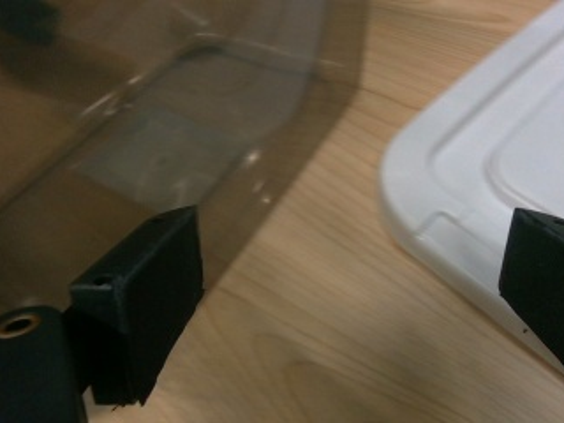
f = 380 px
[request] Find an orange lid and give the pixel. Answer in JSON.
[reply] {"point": null}
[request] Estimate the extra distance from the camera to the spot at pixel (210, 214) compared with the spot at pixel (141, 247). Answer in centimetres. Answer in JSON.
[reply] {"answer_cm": 9}
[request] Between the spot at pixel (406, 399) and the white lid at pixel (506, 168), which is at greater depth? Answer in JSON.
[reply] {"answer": "white lid at pixel (506, 168)"}
